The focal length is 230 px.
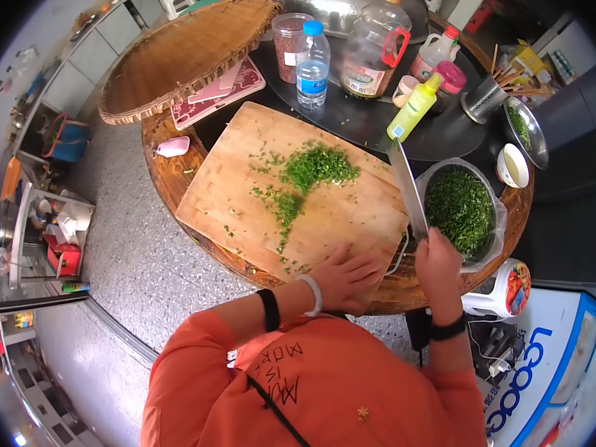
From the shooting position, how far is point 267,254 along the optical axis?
0.426m

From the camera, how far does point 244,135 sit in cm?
46.0

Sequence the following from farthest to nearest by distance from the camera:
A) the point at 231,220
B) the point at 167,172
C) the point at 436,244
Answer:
1. the point at 167,172
2. the point at 231,220
3. the point at 436,244

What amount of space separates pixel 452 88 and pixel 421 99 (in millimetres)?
138

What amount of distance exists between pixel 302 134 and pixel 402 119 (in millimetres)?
209

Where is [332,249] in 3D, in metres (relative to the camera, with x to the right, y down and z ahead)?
(0.065, 0.048, 0.426)

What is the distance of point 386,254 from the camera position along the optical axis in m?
0.424

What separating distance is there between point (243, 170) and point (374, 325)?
1167 mm

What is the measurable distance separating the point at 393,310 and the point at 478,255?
24.0 cm

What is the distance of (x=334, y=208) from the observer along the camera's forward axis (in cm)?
43.6

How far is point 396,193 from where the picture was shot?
17.17 inches

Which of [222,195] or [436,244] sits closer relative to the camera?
[436,244]

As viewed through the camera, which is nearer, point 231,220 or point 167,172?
point 231,220

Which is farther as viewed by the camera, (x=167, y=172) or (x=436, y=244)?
(x=167, y=172)

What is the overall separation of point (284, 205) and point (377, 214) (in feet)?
0.595

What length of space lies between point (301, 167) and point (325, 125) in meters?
0.234

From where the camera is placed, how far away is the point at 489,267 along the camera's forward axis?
17.54 inches

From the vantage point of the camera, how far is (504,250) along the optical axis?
1.494 ft

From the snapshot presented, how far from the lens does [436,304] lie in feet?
0.861

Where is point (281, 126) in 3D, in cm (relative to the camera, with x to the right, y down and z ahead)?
(-3.6, -20.7, 45.8)

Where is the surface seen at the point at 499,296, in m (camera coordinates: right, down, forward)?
(1.004, 0.343, 0.761)

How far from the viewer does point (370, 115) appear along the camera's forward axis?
1.667ft

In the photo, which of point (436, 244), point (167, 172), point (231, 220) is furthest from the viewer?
point (167, 172)
